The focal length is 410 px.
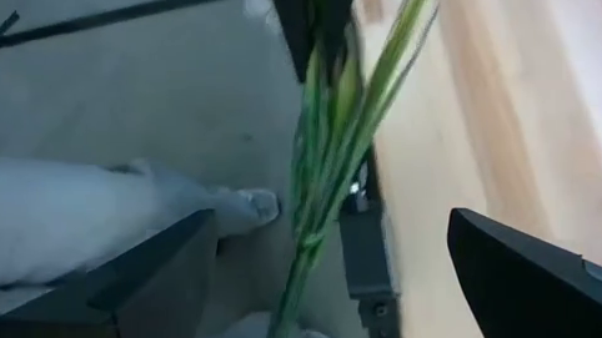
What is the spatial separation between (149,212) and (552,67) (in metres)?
0.655

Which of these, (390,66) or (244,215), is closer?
(390,66)

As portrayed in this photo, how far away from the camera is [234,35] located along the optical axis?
4.608 ft

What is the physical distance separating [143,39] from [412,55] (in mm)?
1434

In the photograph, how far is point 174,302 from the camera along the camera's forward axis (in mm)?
78

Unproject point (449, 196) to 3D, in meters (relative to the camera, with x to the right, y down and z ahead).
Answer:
(0.097, 0.018, 0.265)

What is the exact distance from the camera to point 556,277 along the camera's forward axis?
0.069m

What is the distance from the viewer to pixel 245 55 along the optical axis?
4.480 ft

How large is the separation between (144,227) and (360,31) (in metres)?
0.555

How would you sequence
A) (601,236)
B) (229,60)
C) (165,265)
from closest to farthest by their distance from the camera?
(165,265) → (601,236) → (229,60)

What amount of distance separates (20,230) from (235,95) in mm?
811

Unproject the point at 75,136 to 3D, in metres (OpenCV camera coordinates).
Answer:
(-0.799, -0.116, 1.433)

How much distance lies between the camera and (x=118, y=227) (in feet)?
2.244

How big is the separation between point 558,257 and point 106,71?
1.656 metres

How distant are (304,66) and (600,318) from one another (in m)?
0.113

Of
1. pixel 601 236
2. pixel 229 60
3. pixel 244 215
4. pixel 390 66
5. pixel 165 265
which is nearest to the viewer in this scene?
pixel 165 265

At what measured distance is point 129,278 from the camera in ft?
0.221

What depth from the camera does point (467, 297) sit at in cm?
9.8

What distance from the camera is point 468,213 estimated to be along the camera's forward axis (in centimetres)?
10.2

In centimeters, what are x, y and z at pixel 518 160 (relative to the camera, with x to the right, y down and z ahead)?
(14.2, -0.6, 26.1)

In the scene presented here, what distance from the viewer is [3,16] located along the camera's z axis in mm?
1738

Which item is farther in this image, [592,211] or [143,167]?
[143,167]

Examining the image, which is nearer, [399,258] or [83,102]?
[399,258]
